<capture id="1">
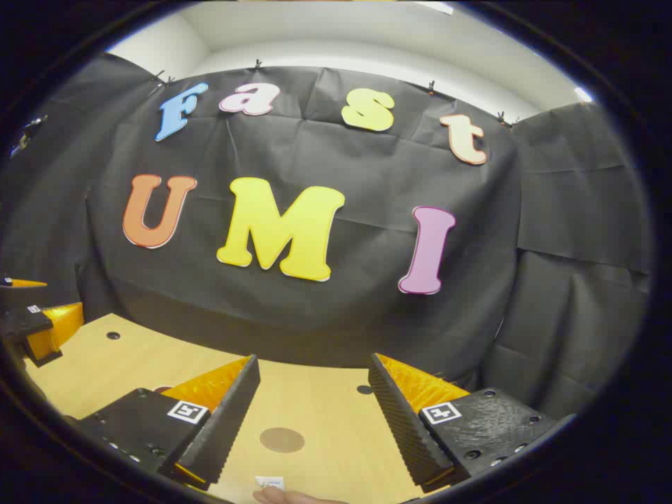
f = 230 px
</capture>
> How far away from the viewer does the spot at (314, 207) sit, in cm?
roughly 64.8 centimeters
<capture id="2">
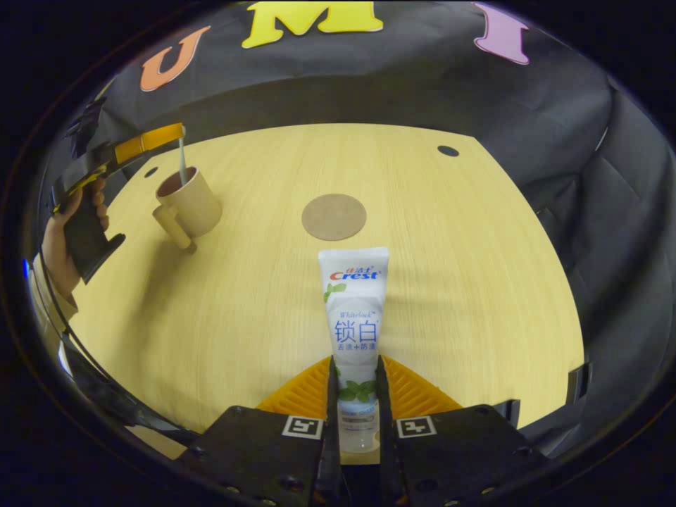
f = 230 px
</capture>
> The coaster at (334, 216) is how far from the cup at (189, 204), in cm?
roughly 21.2 centimeters
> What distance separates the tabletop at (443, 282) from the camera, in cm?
roughly 24.7 centimeters
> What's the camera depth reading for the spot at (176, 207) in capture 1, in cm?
roughly 60.4 centimeters
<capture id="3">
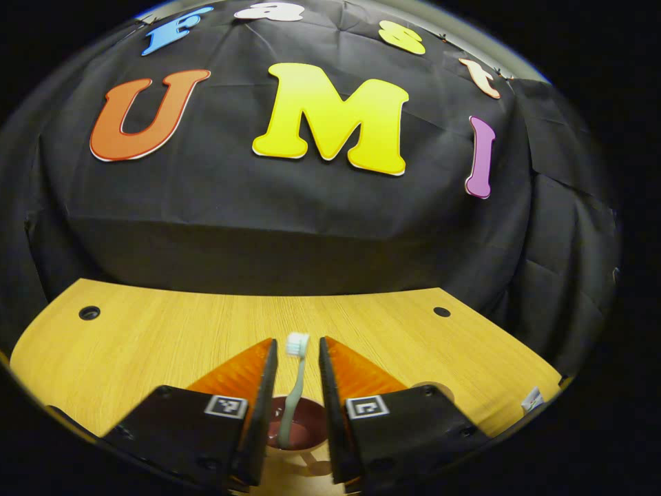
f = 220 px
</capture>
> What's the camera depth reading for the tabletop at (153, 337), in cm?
roughly 24.0 centimeters
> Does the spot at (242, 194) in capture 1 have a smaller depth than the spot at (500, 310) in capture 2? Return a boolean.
false
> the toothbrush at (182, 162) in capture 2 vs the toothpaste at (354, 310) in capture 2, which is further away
the toothbrush
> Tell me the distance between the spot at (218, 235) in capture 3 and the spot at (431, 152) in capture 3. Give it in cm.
roughly 57.1 centimeters
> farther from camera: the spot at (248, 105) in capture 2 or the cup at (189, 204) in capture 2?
the spot at (248, 105) in capture 2
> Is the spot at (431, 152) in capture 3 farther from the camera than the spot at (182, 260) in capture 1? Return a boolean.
false
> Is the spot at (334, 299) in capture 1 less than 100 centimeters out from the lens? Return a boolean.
true
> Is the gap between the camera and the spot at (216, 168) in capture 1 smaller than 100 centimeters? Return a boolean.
true
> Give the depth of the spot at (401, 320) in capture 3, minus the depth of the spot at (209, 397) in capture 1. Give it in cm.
41.2 centimeters
